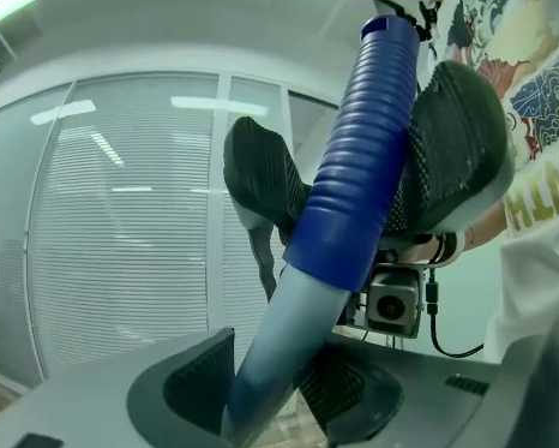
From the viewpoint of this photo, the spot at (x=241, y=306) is 96.2 cm away.
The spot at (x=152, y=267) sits 82.4 cm from the camera.
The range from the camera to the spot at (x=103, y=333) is 63.4 cm.
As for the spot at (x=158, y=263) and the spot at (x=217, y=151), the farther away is the spot at (x=217, y=151).
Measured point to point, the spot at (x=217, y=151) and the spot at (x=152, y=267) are 79.1 cm apart.
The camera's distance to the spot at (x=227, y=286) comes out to 95.5 cm.
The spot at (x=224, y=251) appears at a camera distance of 98.6 cm.
